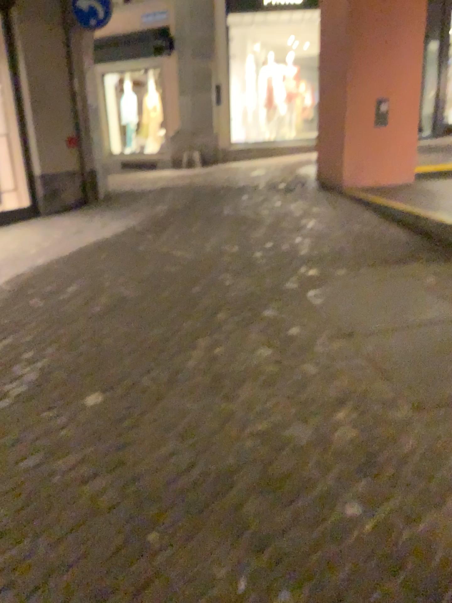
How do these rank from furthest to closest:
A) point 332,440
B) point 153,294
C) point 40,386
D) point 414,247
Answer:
point 414,247 → point 153,294 → point 40,386 → point 332,440

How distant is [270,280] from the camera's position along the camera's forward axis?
3754 mm

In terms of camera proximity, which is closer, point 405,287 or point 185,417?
point 185,417

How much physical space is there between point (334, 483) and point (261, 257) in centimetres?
270

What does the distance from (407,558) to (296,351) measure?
4.43 ft

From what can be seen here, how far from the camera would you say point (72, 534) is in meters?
1.66

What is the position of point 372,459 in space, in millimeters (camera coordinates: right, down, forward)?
(541, 605, 1868)

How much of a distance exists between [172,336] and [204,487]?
4.34 feet

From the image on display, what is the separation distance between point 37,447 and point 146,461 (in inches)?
19.8

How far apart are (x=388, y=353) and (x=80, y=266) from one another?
3034 millimetres

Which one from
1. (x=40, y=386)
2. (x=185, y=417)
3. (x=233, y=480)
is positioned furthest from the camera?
(x=40, y=386)

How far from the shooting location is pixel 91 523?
5.56 feet

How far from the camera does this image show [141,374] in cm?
263

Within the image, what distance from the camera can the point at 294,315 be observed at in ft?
10.3

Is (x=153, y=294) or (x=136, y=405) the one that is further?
(x=153, y=294)

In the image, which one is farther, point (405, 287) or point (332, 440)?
point (405, 287)

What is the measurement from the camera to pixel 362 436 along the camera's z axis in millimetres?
2002

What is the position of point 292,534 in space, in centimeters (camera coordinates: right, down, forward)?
(21, 74, 157)

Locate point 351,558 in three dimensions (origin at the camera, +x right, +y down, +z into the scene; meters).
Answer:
(0.36, 0.76, 1.47)

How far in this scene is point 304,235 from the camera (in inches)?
186

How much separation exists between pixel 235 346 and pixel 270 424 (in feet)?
2.52

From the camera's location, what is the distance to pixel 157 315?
11.0 feet

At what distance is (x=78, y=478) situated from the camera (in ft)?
6.27
